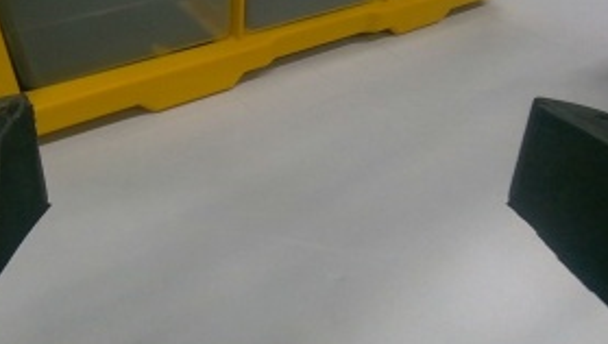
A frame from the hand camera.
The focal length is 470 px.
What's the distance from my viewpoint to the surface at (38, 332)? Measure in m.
0.155

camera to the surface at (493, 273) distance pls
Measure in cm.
20.2

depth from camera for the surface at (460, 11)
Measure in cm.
39.6

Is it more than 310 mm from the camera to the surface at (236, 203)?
No

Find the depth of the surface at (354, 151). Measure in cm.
24.9

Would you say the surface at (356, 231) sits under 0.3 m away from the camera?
Yes

